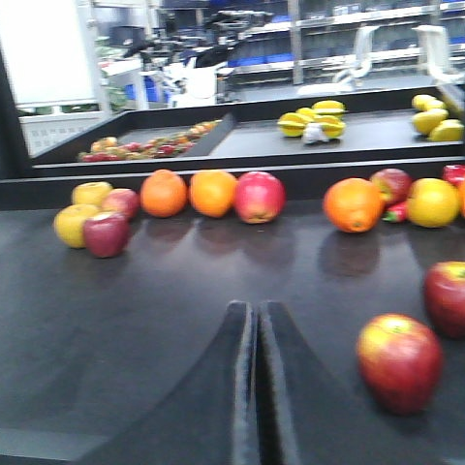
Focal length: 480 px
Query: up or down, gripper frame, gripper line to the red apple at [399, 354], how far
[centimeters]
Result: 18.8 down
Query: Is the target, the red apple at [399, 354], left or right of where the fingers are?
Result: right
